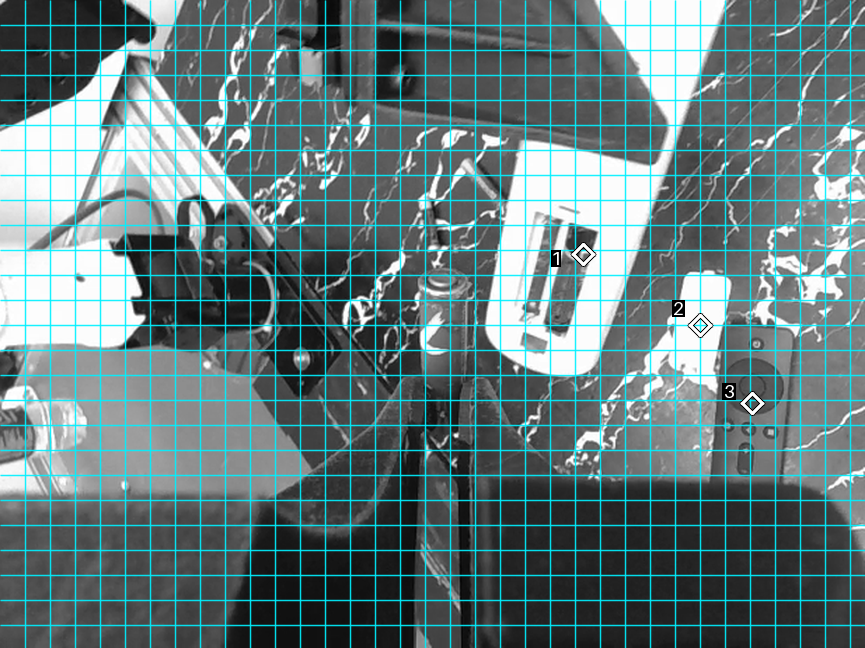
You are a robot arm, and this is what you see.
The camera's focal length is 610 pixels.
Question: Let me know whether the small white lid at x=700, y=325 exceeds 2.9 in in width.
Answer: no

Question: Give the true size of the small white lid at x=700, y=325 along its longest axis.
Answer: 2.7 in

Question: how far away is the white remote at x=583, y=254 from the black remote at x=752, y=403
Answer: 8.4 in

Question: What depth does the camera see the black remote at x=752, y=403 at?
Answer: 13.8 in

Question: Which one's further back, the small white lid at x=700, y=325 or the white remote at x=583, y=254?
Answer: the small white lid

